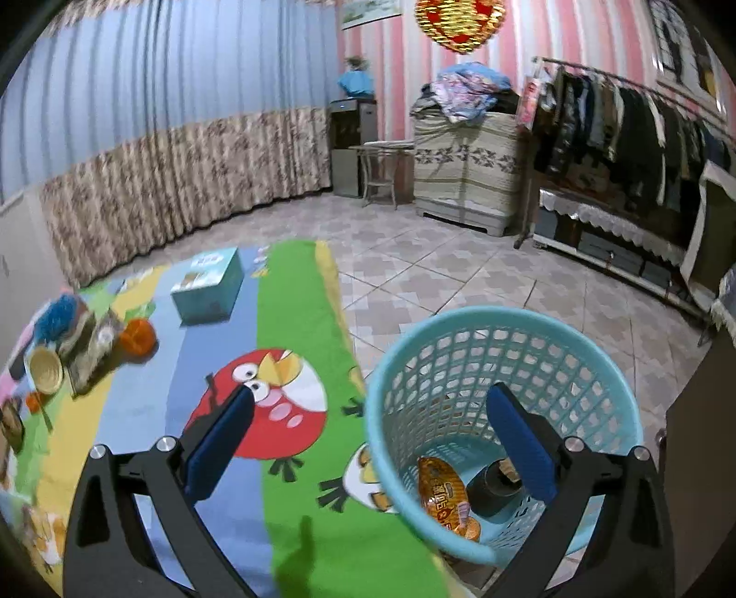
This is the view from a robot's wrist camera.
Operator: At what distance from the camera does the surface at x=358, y=226 appear?
[A] 77.8 inches [B] 162.4 inches
Robot: [A]
Operator: Which has the lower depth value, the surface at x=164, y=404 or the basket at x=454, y=416?
[A] the surface at x=164, y=404 [B] the basket at x=454, y=416
Robot: [A]
Operator: What's the distance from my viewpoint to the orange packet at x=444, y=495?
[A] 12.2 inches [B] 19.8 inches [C] 32.1 inches
Robot: [A]
Operator: Tell me how far into the scene the surface at x=393, y=133 sits, measured from the camera.
[A] 209.7 inches [B] 95.9 inches
Robot: [B]
Operator: What's the z-distance of the surface at x=316, y=175 from the camera?
[A] 56.4 inches [B] 108.9 inches
Robot: [B]
Operator: Estimate the distance from the camera to the surface at x=236, y=474.
[A] 6.1 inches [B] 3.1 inches
Robot: [A]
